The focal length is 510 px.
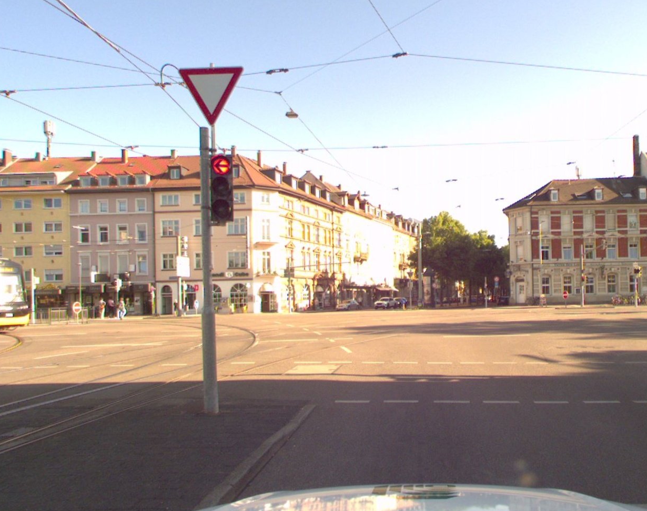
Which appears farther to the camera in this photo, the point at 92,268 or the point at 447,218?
the point at 447,218

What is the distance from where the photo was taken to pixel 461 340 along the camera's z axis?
14.6 meters

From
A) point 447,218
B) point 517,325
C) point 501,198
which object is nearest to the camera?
point 517,325

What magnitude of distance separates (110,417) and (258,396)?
1859 mm

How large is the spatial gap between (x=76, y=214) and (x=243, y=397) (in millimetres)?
62906

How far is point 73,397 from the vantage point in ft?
26.4

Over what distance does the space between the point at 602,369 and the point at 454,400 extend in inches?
167

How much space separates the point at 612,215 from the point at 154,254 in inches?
2052

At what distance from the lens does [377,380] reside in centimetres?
842

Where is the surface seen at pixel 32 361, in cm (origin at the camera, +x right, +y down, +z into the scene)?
(-670, 253, 1325)

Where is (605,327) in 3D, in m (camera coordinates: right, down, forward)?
(10.68, 2.65, 17.67)

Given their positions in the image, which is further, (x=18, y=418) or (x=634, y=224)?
(x=634, y=224)

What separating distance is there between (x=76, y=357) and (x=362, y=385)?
28.9 feet

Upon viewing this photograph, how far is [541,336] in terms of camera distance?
50.5 ft

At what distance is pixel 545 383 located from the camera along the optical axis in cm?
772

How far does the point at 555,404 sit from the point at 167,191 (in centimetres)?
6061

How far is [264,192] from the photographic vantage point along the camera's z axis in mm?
61249

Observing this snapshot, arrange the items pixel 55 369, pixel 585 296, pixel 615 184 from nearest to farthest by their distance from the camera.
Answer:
pixel 55 369 → pixel 585 296 → pixel 615 184

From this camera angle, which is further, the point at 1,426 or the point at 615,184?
the point at 615,184

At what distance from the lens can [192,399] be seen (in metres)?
7.48

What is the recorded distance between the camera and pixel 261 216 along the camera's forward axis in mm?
60861

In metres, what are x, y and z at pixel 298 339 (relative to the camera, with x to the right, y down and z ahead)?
(-0.68, 2.70, 16.75)

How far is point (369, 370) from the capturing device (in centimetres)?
952
